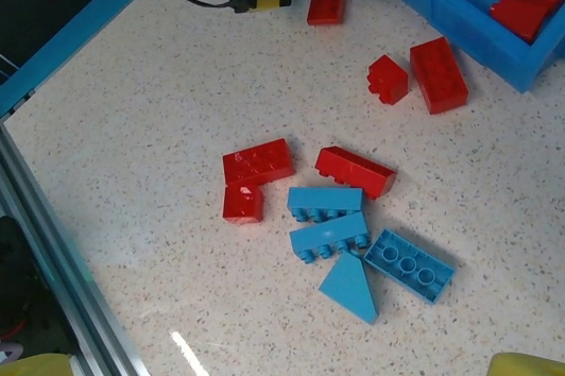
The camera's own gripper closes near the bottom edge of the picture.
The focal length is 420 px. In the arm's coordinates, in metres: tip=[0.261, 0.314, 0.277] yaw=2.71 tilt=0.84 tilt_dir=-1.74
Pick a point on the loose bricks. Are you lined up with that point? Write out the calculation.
Loose bricks: at (326, 203)
Going straight down, the gripper lands at: (368, 370)
Error right in the picture ≈ -0.022 m
Error up in the picture ≈ 0.133 m
Picture right, in the arm's axes = (cos(yaw), sin(yaw)) = (cos(2.71), sin(2.71)) = (-0.908, 0.418)
Picture up, in the arm's axes = (-sin(yaw), cos(yaw)) = (-0.418, -0.908)
Move = error right * picture right + error up * picture up = -0.022 * (-0.908, 0.418) + 0.133 * (-0.418, -0.908) = (-0.036, -0.130) m
New position = tip + move = (0.261, 0.314) + (-0.036, -0.130) = (0.225, 0.184) m
Distance to move = sqrt((-0.036)^2 + (-0.130)^2) = 0.135 m
Lined up (within 0.02 m)? 0.135 >= 0.02, so no
